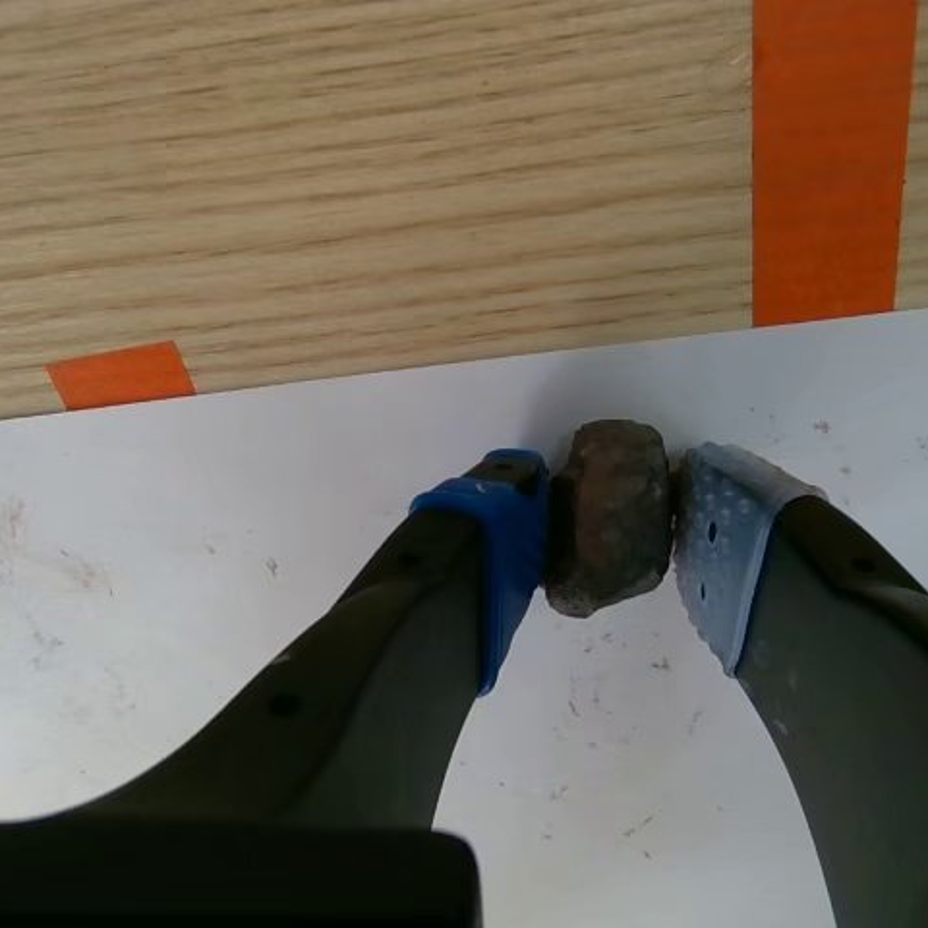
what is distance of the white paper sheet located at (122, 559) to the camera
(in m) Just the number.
0.125
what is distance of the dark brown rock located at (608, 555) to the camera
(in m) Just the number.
0.122
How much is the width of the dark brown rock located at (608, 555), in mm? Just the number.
20
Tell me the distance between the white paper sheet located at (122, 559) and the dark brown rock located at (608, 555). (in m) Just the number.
0.080
